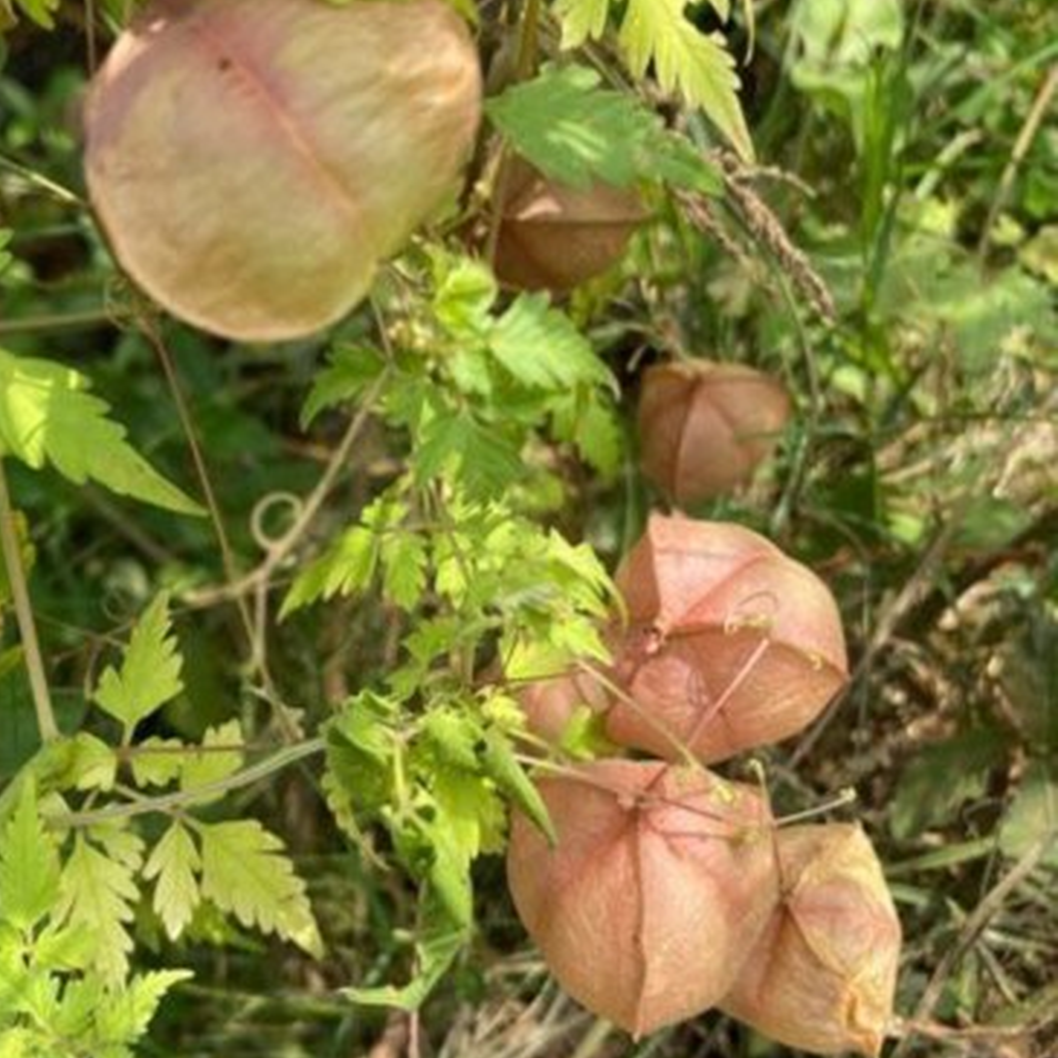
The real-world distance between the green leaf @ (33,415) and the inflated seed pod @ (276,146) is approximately 50 mm.
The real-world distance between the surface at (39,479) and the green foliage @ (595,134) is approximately 144 mm.
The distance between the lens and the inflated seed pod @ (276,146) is 312 mm.
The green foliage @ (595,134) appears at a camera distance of 359 mm.
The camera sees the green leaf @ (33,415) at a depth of 347 mm.
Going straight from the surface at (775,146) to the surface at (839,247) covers 27 mm.
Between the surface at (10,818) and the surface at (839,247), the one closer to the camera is the surface at (10,818).
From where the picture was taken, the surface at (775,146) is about 499 mm away.
